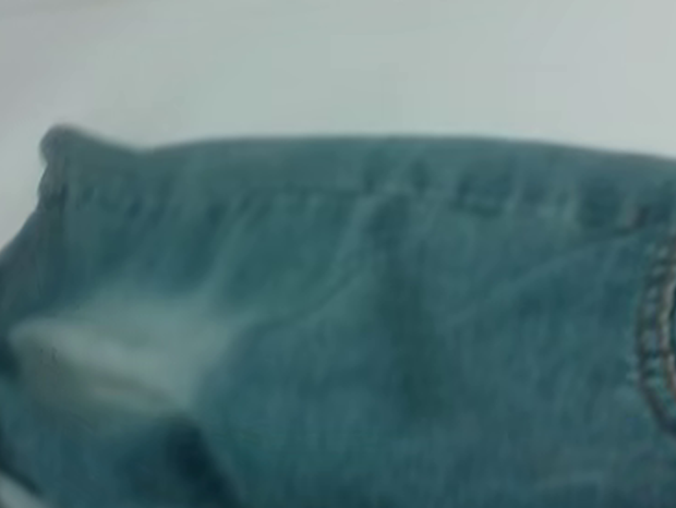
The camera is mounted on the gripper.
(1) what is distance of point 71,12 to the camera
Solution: About 80.0 centimeters from the camera.
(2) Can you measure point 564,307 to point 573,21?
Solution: It comes to 15.7 centimeters.
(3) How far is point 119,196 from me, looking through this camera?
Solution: 56.2 centimeters, roughly.
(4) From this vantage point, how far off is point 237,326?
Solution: Approximately 43.0 centimeters.
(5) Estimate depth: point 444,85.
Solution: Its depth is about 47.9 centimeters.
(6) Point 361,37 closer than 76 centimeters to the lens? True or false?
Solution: true
